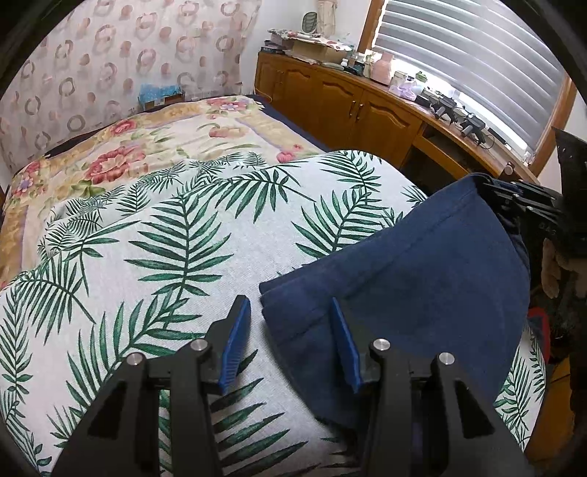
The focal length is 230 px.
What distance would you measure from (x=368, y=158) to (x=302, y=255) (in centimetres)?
19.5

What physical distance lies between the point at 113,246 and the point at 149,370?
12.1 cm

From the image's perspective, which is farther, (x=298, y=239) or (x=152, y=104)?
(x=152, y=104)

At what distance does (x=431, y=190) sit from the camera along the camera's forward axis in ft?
4.131

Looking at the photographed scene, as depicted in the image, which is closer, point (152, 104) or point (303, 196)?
point (303, 196)

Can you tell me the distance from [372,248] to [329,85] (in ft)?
4.701

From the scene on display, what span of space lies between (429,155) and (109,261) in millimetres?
1220

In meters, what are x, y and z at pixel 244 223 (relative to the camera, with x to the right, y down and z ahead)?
(-0.037, -0.017, 0.174)

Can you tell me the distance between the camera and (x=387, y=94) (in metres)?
0.918

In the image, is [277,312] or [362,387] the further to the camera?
[277,312]

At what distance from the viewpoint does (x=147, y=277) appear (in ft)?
0.427

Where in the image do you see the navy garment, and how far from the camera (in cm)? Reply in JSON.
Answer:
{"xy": [422, 286], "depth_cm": 13.3}

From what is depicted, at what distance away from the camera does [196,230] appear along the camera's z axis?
0.160 m

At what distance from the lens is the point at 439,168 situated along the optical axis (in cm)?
111.2

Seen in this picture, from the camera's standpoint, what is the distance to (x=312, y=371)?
0.360 ft

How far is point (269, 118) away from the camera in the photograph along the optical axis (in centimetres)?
94.1

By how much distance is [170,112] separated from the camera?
842mm

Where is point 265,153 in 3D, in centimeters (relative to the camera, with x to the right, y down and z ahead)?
(-9.1, -31.0, 72.8)
